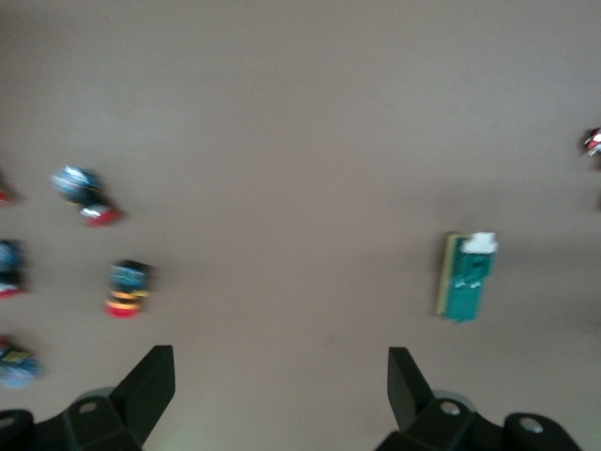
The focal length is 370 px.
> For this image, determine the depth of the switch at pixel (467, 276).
49.6 centimeters
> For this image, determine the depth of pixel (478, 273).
49.1 centimeters
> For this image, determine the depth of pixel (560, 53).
47.7 centimeters
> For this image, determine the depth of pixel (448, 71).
47.7 centimeters
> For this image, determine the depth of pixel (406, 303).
54.3 centimeters
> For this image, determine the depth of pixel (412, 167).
50.2 centimeters
